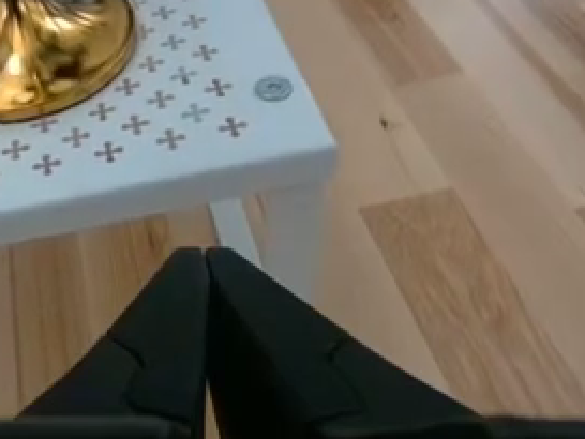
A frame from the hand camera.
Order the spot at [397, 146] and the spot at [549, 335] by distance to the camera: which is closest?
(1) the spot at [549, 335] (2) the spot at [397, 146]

(1) the spot at [549, 335]

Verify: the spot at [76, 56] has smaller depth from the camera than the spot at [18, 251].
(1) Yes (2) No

(1) Yes

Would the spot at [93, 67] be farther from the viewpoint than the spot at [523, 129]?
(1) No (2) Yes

(1) No

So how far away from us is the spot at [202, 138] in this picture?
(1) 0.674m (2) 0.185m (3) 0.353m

(2) 0.185m

